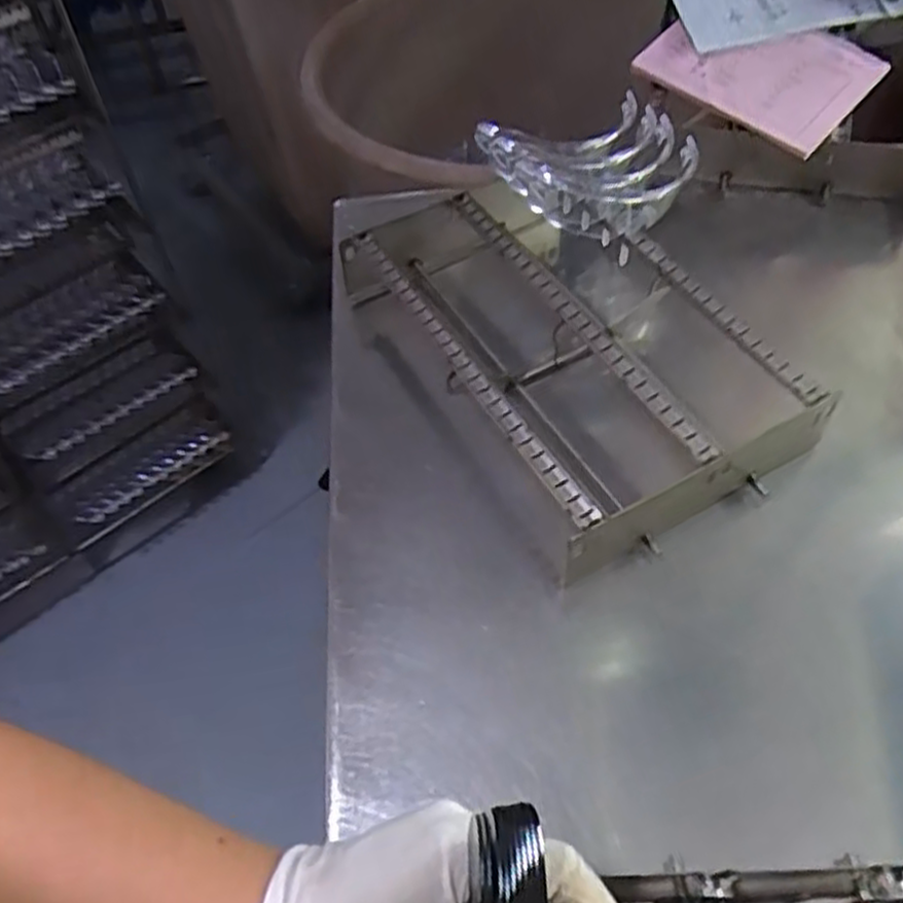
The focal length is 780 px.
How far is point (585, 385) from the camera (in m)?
0.534
